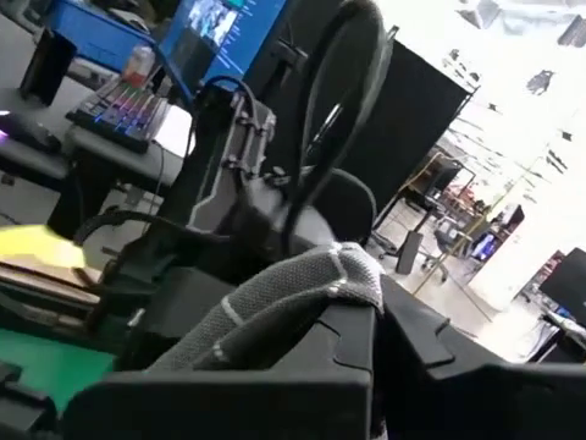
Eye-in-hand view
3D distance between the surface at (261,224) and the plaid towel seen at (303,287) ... 15.5 centimetres
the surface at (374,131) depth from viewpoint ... 191.7 centimetres
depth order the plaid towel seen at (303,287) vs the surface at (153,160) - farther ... the surface at (153,160)
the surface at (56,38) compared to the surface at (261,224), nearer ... the surface at (261,224)
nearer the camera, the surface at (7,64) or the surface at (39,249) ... the surface at (39,249)
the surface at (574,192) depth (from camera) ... 367.9 centimetres
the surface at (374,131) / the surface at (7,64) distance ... 140.6 centimetres
